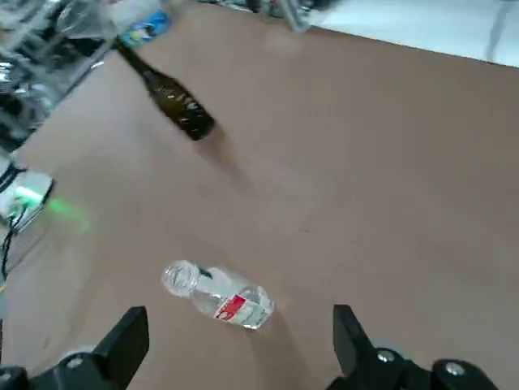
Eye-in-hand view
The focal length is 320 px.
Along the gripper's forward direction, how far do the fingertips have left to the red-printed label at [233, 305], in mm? In the gripper's forward direction, the gap from the tips to the red-printed label at [233, 305] measures 256 mm.
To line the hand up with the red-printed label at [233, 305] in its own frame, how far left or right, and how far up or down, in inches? In the gripper frame, pointing the fingers straight at the red-printed label at [233, 305] calls for a shift of 1.2 in left and 4.8 in down.
